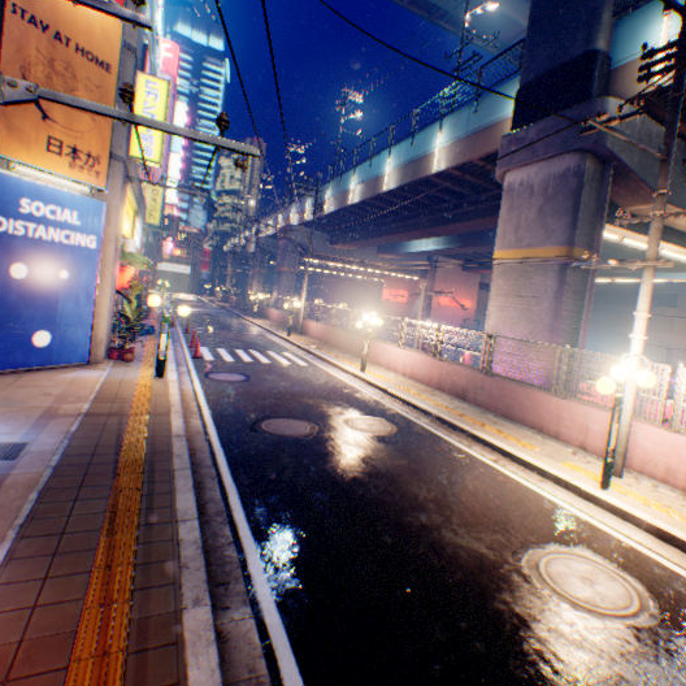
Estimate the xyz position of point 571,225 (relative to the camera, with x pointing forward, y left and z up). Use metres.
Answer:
(11.66, -6.72, 3.47)

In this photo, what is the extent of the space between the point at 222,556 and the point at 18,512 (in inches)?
87.2

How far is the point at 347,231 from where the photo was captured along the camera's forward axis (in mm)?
37403

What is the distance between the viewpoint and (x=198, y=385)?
11986 millimetres

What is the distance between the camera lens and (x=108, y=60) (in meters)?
10.6

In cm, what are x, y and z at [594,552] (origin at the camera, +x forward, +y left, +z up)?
(553, -337, -278)

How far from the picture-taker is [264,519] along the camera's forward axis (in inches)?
217

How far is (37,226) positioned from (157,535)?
8.70 metres

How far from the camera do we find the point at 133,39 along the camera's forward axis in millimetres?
11259

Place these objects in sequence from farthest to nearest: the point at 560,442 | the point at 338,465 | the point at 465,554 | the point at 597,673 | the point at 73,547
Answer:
the point at 560,442 > the point at 338,465 > the point at 465,554 > the point at 73,547 > the point at 597,673

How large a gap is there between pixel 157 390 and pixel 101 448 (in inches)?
146

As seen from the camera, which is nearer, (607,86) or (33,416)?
(33,416)

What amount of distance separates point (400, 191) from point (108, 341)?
17392 millimetres

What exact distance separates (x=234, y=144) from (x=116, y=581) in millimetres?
4312

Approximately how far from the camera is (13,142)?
9.10m

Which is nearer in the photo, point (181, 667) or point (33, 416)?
point (181, 667)

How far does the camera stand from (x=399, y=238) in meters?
30.8

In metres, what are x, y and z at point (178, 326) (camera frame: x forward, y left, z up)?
(25.56, 9.78, 1.07)

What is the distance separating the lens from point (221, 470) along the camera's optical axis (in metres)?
6.76

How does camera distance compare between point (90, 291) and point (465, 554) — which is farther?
point (90, 291)

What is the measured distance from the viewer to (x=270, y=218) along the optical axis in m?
50.8

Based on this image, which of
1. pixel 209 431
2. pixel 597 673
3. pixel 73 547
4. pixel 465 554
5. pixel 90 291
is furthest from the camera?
pixel 90 291

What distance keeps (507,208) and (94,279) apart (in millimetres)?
12906
